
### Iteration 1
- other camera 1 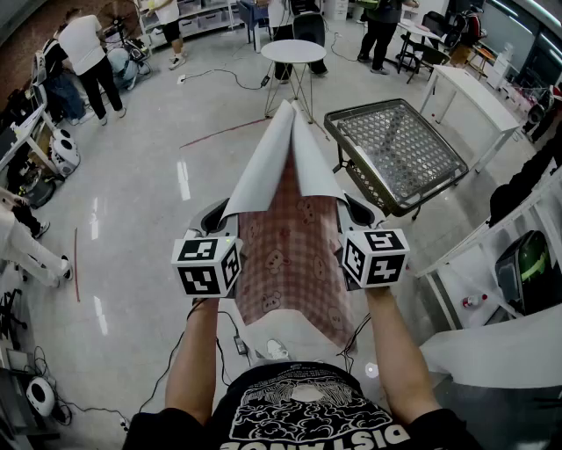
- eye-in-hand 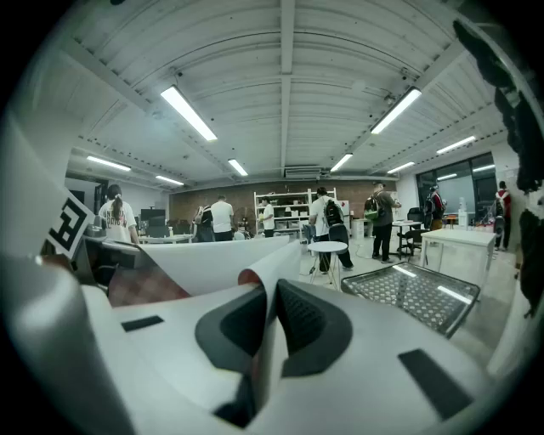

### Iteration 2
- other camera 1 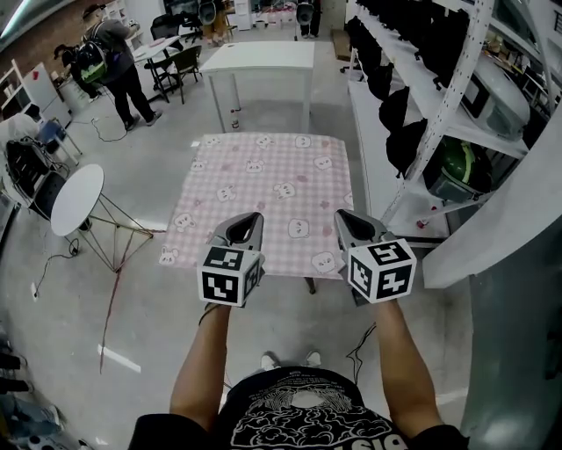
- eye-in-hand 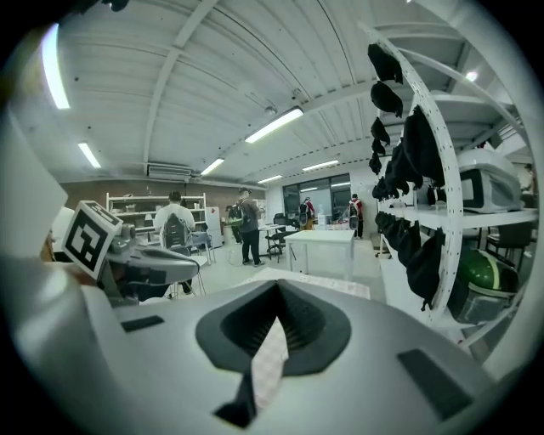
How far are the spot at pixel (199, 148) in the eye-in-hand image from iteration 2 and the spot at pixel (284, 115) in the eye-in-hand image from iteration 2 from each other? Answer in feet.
About 7.2 feet apart.
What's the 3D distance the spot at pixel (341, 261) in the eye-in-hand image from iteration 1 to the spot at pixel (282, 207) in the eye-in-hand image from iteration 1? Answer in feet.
approx 9.1 feet
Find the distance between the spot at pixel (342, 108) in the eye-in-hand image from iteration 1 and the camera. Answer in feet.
The depth is 5.5 feet.
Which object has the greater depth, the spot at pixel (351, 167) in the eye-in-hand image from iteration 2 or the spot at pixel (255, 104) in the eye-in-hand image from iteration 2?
The spot at pixel (351, 167) in the eye-in-hand image from iteration 2 is farther.
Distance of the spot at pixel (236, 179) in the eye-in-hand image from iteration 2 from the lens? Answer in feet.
That's 17.4 feet.
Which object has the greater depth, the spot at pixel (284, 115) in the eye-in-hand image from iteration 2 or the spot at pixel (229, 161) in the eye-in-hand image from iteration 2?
The more distant is the spot at pixel (229, 161) in the eye-in-hand image from iteration 2.
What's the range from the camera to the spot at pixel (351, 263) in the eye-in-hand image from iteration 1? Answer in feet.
That's 7.0 feet.
